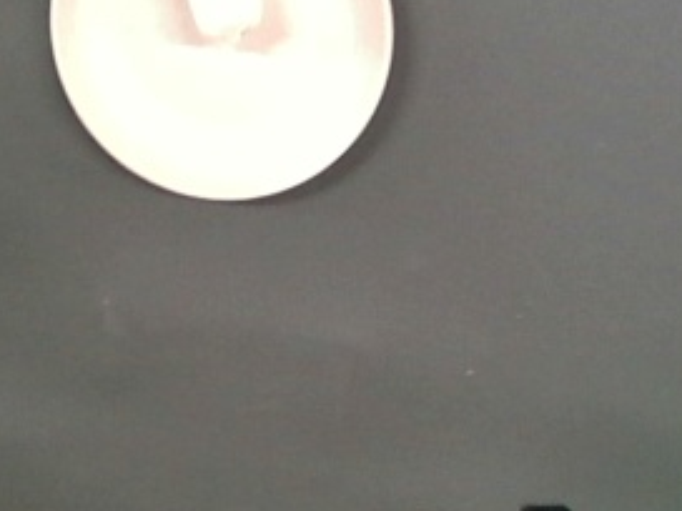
The estimated depth of the plate at (129, 126) from the camera is 575 millimetres.
Looking through the camera, the point at (262, 264) is about 615 millimetres away.
The estimated distance from the point at (262, 264) to the plate at (129, 126) is 120 millimetres.
Relative to the camera, the point at (199, 336) sits at a depth of 636 millimetres.
The 3D distance between the point at (650, 229) and the point at (96, 139) comes to 335 millimetres.
Looking through the camera, the point at (640, 149) is about 572 millimetres away.
